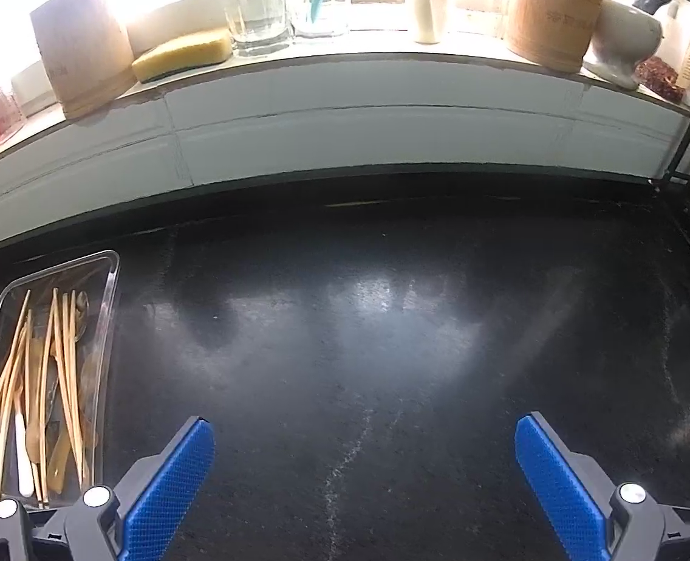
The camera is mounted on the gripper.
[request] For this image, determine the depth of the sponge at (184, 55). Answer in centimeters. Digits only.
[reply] 29.0
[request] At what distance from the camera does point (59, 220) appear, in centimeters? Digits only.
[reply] 39.4
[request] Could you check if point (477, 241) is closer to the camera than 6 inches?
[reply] No
